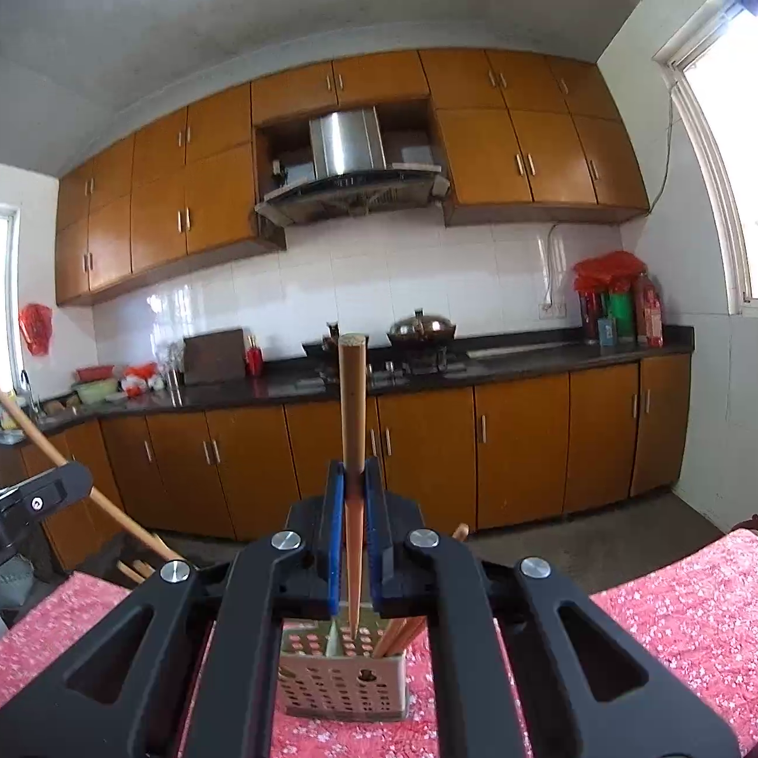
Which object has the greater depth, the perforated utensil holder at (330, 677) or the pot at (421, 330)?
pot
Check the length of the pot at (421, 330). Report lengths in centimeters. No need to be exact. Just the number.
30
